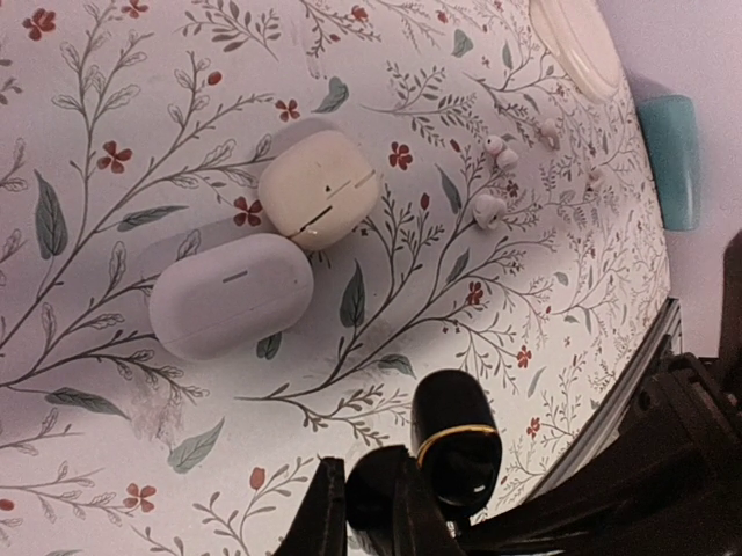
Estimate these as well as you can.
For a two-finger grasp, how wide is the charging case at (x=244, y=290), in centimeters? The charging case at (x=244, y=290): about 3.6 centimeters.
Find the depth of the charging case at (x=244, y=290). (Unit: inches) 5.4 inches from the camera.
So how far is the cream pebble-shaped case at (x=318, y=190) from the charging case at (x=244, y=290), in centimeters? It's about 5.0 centimeters.
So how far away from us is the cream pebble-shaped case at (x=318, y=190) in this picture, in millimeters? 156 millimeters or so.
